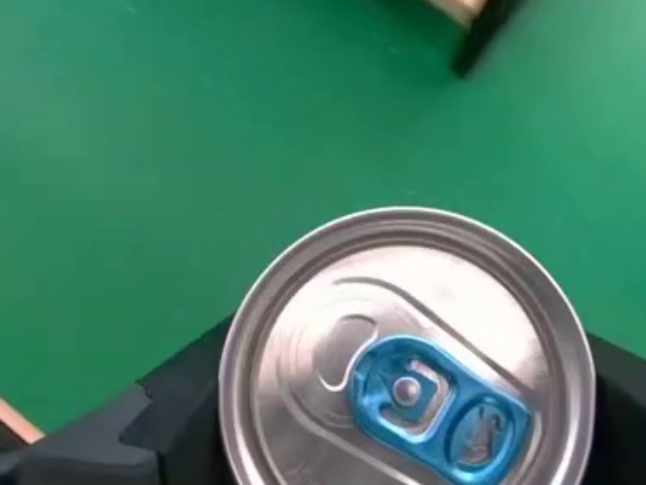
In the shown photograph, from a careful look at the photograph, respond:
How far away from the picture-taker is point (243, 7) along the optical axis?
0.26m

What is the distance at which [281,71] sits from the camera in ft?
0.83

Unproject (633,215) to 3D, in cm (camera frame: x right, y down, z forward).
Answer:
(13.4, -1.2, 23.6)

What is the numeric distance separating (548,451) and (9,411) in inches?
9.20

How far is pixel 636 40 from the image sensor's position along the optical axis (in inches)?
9.75

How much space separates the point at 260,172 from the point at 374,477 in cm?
18.7

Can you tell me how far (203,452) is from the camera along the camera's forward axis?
7.1cm

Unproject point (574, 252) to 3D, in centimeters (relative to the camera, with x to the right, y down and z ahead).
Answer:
(10.8, 0.4, 23.5)

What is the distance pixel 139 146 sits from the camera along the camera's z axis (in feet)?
0.83

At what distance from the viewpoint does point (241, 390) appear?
0.08 metres

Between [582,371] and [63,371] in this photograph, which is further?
[63,371]

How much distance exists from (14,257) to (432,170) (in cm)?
18.4

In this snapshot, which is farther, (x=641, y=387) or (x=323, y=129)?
(x=323, y=129)

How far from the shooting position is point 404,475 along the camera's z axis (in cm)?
7.4

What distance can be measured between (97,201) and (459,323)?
0.687ft

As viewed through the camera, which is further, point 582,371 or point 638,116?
point 638,116

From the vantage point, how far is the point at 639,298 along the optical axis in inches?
9.09
